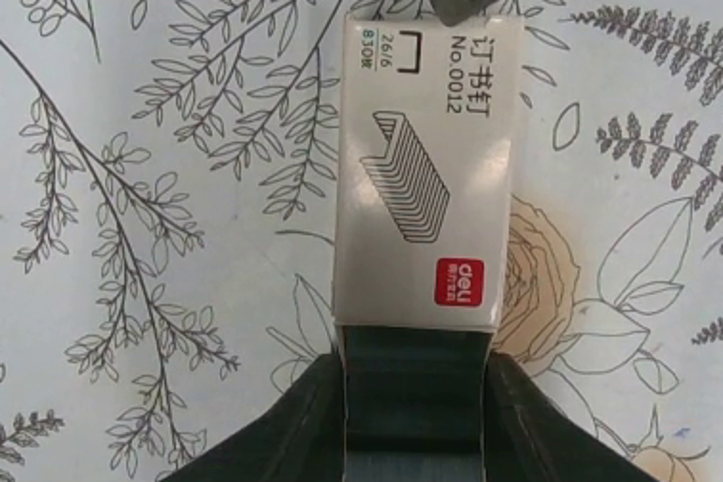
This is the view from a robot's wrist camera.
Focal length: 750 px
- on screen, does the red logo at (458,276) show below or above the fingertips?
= above
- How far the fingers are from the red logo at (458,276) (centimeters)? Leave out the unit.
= 2.6
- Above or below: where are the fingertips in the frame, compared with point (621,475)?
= above
